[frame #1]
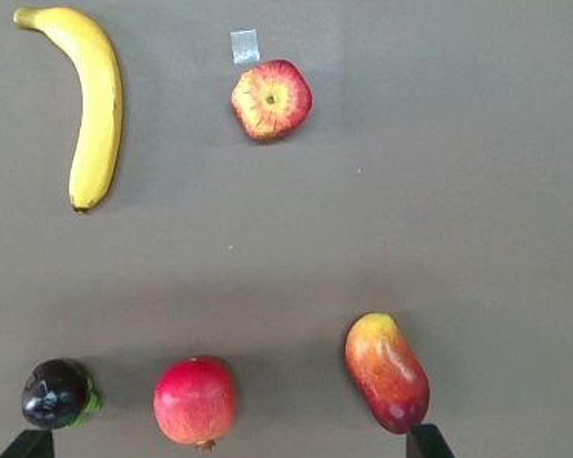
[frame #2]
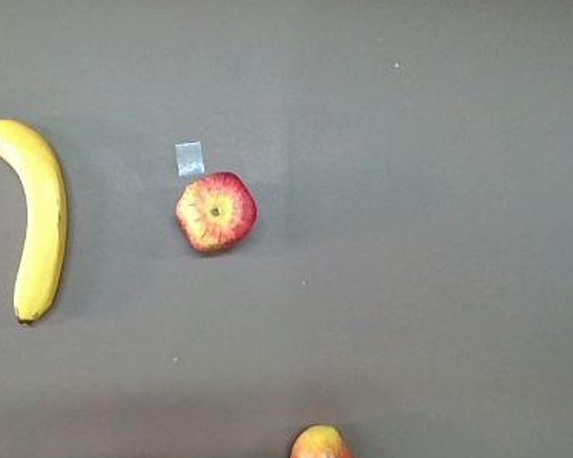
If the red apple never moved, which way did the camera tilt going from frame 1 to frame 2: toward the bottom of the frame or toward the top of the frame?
toward the top of the frame
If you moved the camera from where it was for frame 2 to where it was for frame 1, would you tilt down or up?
down
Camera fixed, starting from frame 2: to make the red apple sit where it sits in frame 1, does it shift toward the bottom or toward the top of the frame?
toward the top
